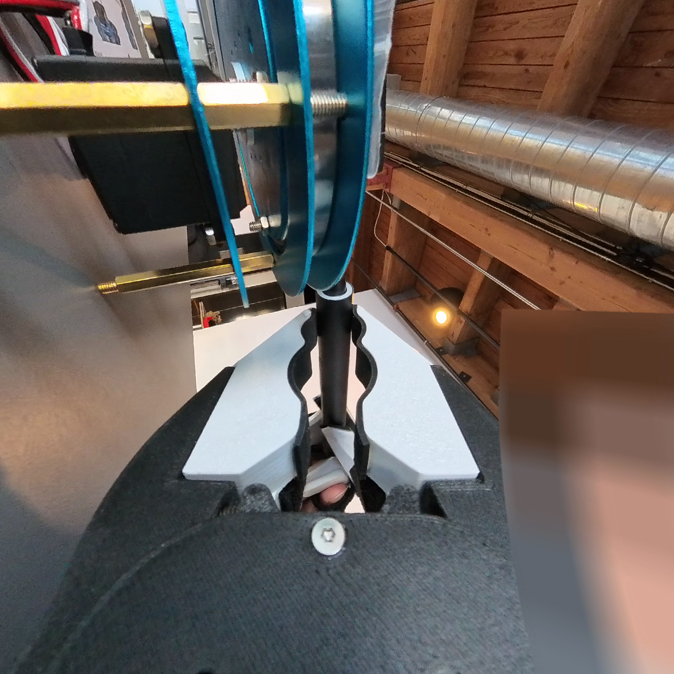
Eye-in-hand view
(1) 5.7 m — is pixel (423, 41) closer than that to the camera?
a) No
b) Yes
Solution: b
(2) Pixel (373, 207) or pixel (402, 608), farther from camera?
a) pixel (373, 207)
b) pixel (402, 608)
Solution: a
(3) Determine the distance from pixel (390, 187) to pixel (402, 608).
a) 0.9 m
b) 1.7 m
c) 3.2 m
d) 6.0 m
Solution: c
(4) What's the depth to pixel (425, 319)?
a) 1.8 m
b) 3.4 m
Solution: b
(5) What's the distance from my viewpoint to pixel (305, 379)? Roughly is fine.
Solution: 0.1 m
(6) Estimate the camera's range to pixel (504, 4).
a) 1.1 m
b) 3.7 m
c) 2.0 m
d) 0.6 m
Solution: c
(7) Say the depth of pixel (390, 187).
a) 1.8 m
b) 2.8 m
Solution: b
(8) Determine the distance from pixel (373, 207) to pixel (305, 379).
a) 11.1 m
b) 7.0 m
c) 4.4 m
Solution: c
